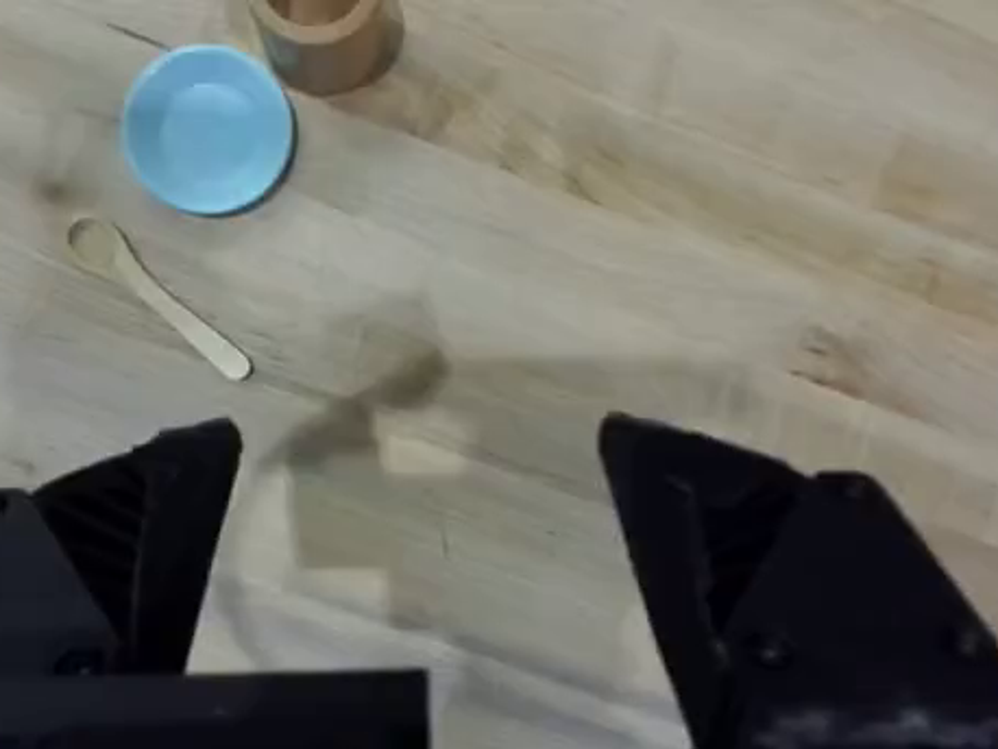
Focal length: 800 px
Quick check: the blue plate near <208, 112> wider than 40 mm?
Yes.
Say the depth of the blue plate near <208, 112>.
381 mm.
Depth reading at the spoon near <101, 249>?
381 mm.
